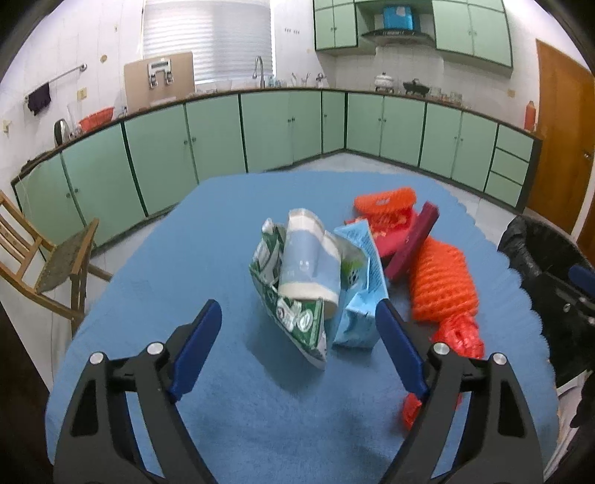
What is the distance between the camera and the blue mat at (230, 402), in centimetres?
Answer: The depth is 13.5 centimetres.
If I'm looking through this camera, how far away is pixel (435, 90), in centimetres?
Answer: The depth is 155.9 centimetres.
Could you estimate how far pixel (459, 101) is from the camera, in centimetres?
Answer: Its depth is about 144.9 centimetres.
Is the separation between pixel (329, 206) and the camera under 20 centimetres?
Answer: no
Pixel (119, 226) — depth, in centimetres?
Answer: Somewhere near 118.9 centimetres.
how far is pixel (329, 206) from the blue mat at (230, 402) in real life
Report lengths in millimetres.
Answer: Around 309 millimetres.
